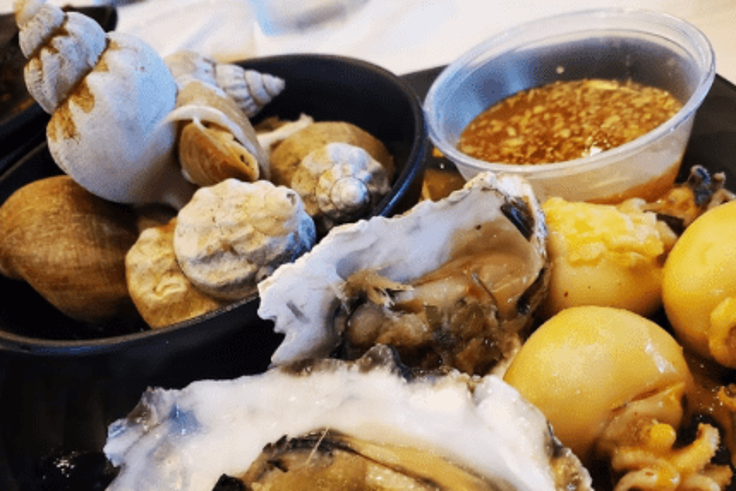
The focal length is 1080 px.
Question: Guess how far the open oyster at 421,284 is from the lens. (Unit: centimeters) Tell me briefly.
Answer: Somewhere near 29.2cm.

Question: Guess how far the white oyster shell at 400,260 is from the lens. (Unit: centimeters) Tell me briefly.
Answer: Somewhere near 28.6cm.

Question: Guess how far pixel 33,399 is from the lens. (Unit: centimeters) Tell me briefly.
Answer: Somewhere near 33.8cm.

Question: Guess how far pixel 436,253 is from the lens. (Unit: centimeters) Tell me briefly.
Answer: Somewhere near 29.2cm.

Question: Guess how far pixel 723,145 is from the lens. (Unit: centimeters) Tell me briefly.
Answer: Somewhere near 35.1cm.

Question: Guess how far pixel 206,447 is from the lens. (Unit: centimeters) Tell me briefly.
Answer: Somewhere near 27.7cm.

